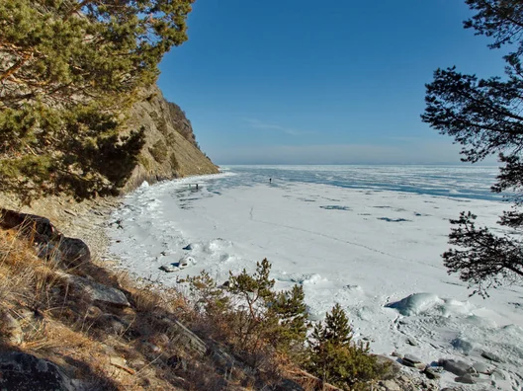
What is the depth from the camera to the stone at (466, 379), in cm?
566.8
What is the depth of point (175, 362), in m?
3.20
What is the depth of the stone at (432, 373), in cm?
584.2
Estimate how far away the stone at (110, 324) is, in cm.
322.5
